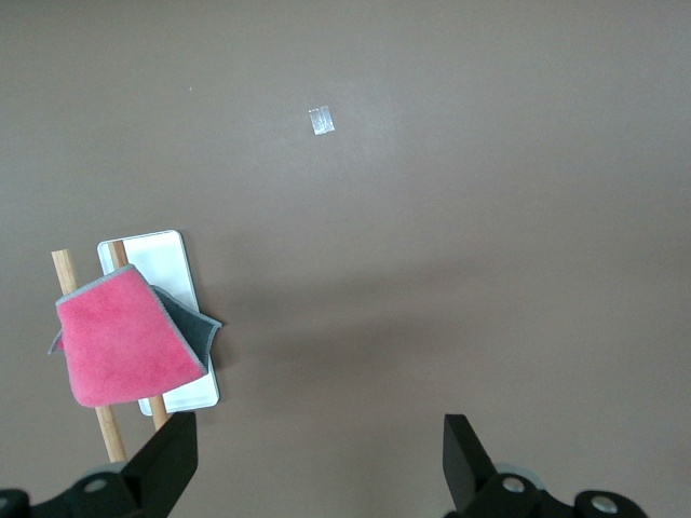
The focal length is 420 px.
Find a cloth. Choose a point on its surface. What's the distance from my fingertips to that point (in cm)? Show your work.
Where the fingertips would meet: at (322, 421), depth ~ 16.4 cm
Cloth: at (124, 348), depth ~ 42.4 cm
Forward = object depth - fingertip depth = 42.4 - 16.4 = 26.0 cm
Right of the fingertips ~ -21.9 cm
Down from the fingertips ~ 2.4 cm
Distance = sqrt(forward**2 + right**2 + down**2) = sqrt(26.0**2 + (-21.9)**2 + 2.4**2) = 34.1 cm
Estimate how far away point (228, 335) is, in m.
0.549
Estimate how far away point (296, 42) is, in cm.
49.1
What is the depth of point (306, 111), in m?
0.504
